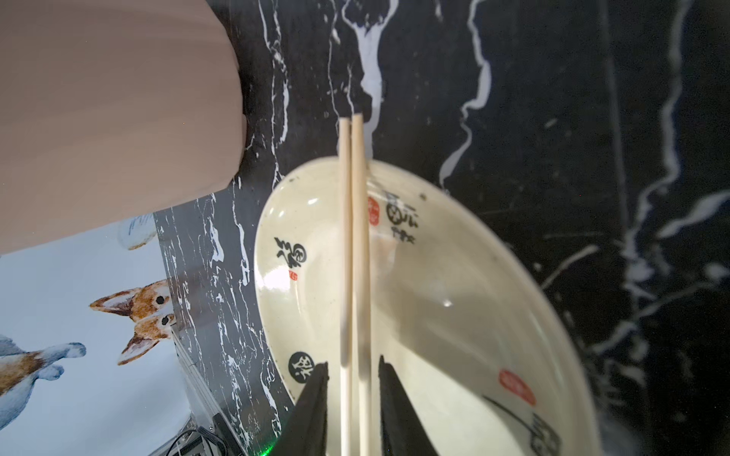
* **farther item, the spot at column 286, row 314 vs the bare pale wooden chopsticks seen at column 355, row 256:** the spot at column 286, row 314
* **the round cream printed plate seen at column 454, row 316 depth from viewpoint:** 8.5 cm
* **the spot at column 488, row 427 depth (from camera):** 8.7 cm
* **measured depth of the spot at column 393, row 217:** 8.9 cm
* **distance camera to the spot at column 241, row 415:** 31.5 cm
* **distance from camera to the spot at column 128, row 100:** 9.8 cm
* **est. distance the bare pale wooden chopsticks seen at column 355, row 256 to the round cream printed plate seen at column 454, row 316:** 4.0 cm
* **depth reading for the spot at column 213, row 282:** 26.2 cm
